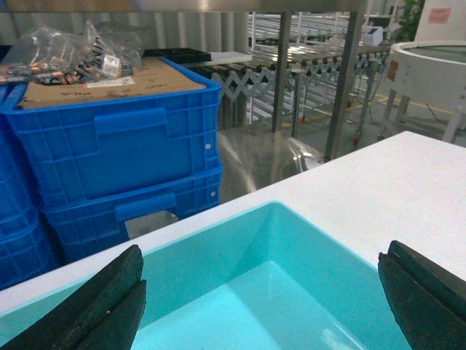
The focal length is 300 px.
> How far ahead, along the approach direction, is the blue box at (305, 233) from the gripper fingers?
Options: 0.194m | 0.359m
0.194m
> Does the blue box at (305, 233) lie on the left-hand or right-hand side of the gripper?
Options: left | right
right
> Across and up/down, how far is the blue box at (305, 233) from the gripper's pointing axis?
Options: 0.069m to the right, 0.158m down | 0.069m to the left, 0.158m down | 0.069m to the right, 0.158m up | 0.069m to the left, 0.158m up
0.069m to the right, 0.158m down
